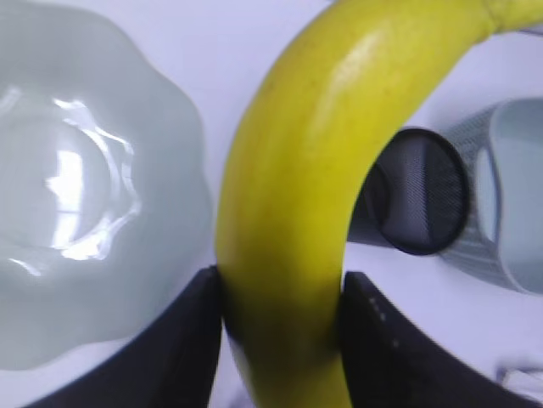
Between the spot at [153, 246] and the spot at [367, 62], the one that lies farther from the camera is the spot at [153, 246].
The camera sees the spot at [320, 217] at a depth of 9 centimeters.
The estimated depth of the spot at [139, 252] from the camera is 30 centimeters.
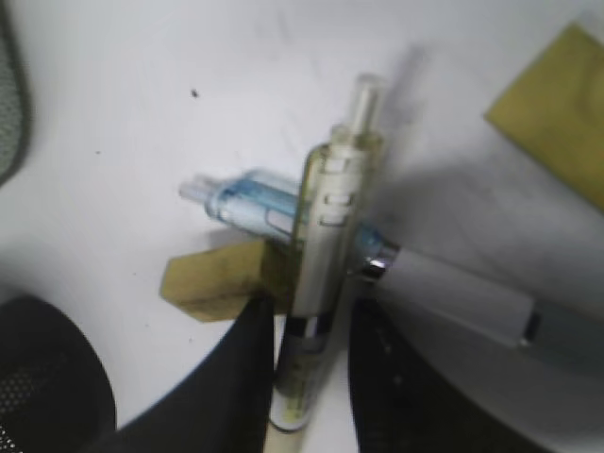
Between the spot at [80, 369] and the spot at [545, 274], the one that lies farther from the camera is the spot at [80, 369].
The camera sees the spot at [428, 140] at a depth of 10 centimeters.
The estimated depth of the spot at [317, 273] from the camera is 10 centimeters.
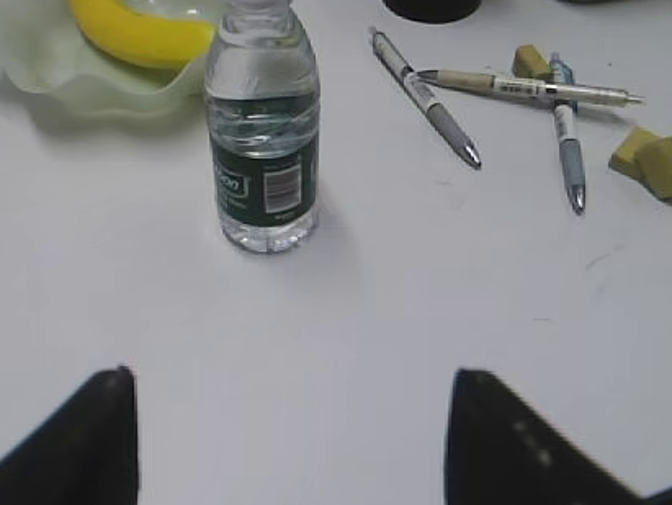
Between the spot at [296, 487] and the spot at [470, 210], the one that lies farther from the camera is the spot at [470, 210].
The camera sees the spot at [306, 100] at a depth of 38 centimeters.
The estimated depth of the spot at [174, 62] from the camera is 52 centimeters.
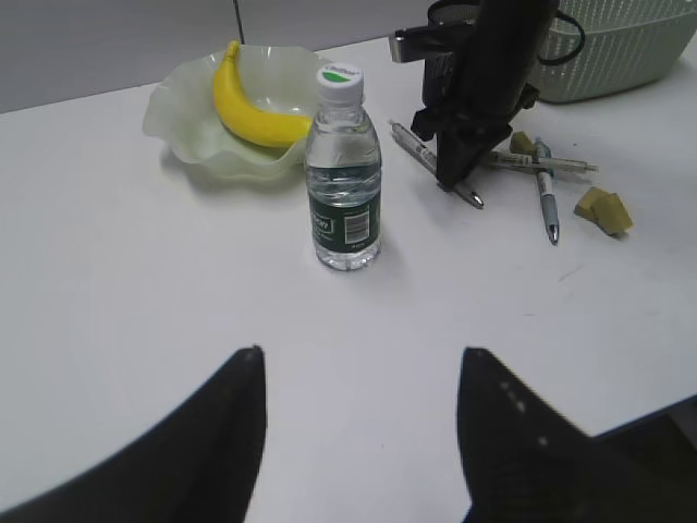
Between the spot at [591, 19] and the spot at [61, 438], the one that lies farther from the camera is the spot at [591, 19].
The camera sees the spot at [504, 134] at a depth of 46 centimeters.
The estimated depth of the spot at [92, 374] from the camera is 39 centimeters.
